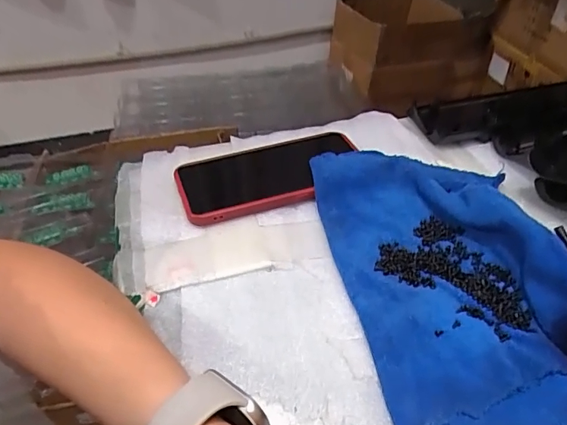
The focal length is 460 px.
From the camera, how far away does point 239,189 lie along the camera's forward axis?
0.429 metres

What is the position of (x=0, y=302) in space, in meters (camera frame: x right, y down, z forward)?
(-0.170, 0.054, 0.269)

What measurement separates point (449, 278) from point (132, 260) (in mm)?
232

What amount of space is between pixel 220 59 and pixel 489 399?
1.535 m

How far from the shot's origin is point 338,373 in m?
0.272

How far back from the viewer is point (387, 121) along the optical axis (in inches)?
18.39

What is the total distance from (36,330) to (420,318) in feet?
0.752

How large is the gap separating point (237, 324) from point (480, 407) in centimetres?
14.9

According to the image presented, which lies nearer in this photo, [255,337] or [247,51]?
[255,337]

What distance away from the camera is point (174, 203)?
1.259 feet

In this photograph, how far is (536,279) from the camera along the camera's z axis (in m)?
0.291

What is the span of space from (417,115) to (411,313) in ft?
0.817

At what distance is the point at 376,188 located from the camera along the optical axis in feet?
1.258

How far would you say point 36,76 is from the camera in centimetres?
143.8

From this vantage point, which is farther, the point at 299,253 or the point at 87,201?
the point at 87,201

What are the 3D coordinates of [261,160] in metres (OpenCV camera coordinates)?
(-0.021, -0.048, 0.430)

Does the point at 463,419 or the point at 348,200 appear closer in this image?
the point at 463,419

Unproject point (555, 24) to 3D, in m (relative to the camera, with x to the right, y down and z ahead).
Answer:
(0.765, -0.528, 1.353)

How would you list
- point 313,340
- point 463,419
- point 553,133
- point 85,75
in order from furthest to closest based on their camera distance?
point 85,75, point 553,133, point 313,340, point 463,419

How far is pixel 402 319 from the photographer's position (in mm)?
291

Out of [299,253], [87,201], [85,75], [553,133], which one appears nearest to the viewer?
[299,253]

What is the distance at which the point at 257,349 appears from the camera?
11.10 inches

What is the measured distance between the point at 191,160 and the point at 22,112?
54.18 inches
